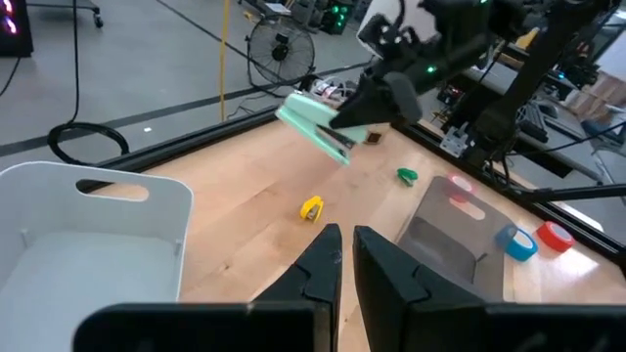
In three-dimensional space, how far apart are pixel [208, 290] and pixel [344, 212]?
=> about 23.0 centimeters
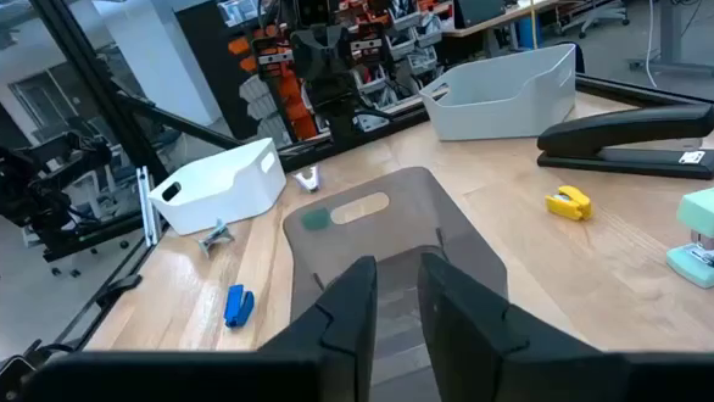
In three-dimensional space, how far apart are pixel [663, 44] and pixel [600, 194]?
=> about 321.8 centimeters
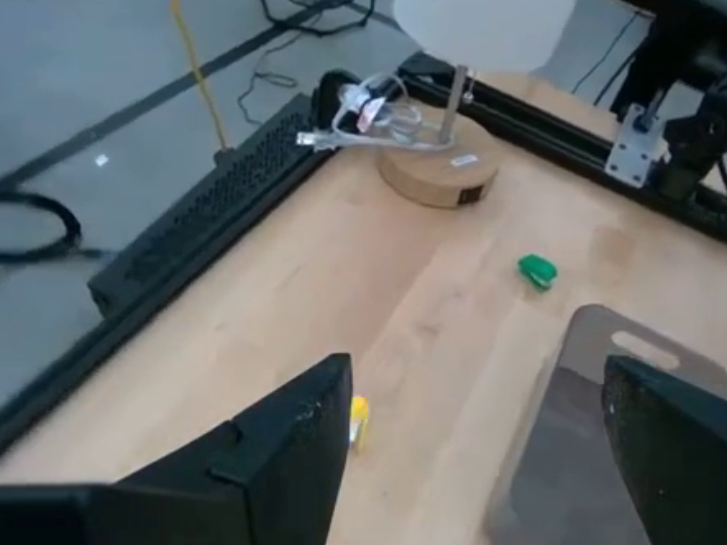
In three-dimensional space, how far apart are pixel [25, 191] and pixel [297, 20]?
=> about 142.6 centimeters
